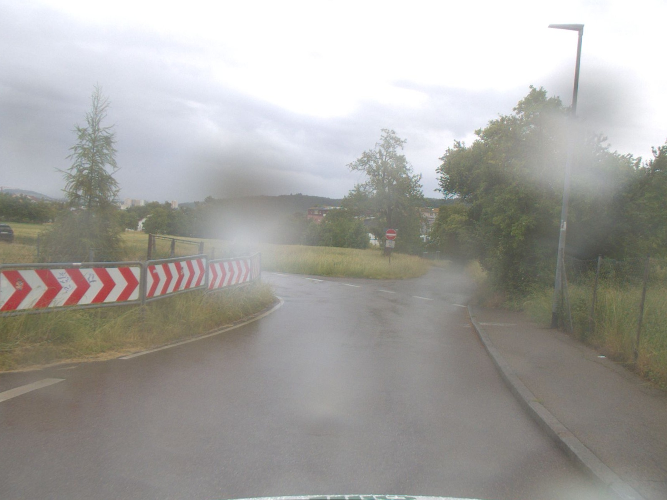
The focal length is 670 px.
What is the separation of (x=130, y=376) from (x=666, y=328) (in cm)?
704

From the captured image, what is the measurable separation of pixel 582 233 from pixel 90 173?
16171 mm

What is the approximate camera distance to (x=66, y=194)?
22982mm

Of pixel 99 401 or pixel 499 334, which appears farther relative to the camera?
pixel 499 334

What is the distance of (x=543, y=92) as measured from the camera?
2052 cm

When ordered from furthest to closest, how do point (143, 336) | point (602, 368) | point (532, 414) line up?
point (143, 336), point (602, 368), point (532, 414)

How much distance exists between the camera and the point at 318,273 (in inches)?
1351

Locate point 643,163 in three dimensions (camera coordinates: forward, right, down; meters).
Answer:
(23.42, 10.75, -2.88)

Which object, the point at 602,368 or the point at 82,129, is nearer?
the point at 602,368

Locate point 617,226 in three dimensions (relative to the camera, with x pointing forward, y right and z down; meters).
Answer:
(20.57, 8.64, -0.68)

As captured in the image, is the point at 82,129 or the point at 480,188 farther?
the point at 480,188

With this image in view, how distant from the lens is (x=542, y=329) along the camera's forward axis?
14.4 m

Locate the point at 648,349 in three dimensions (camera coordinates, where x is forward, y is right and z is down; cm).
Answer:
(888, 413, 124)

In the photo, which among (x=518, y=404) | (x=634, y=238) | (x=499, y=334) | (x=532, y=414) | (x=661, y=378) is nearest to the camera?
(x=532, y=414)

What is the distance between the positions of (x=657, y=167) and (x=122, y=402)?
1671 centimetres

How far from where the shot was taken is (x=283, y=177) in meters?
35.0

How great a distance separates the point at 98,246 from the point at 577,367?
683 inches

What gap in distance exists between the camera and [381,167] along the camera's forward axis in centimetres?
5655

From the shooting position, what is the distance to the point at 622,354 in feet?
32.8

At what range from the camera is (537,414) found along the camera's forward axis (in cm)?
654

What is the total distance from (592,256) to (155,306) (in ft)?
47.2

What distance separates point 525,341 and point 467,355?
1.69 meters

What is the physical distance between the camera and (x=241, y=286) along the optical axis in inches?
593
